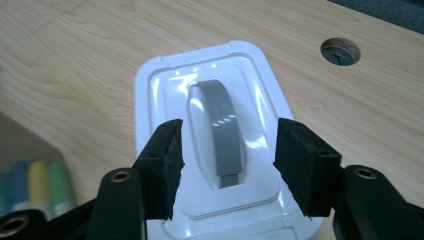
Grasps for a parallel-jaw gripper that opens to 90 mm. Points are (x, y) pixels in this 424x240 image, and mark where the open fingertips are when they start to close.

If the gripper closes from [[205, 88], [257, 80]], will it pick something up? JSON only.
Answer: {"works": false, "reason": "finger_hits_object"}

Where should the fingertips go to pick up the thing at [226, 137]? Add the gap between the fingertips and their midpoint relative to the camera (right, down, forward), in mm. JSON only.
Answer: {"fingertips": [[198, 131], [244, 122]], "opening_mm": 49, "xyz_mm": [10, 7, 225]}

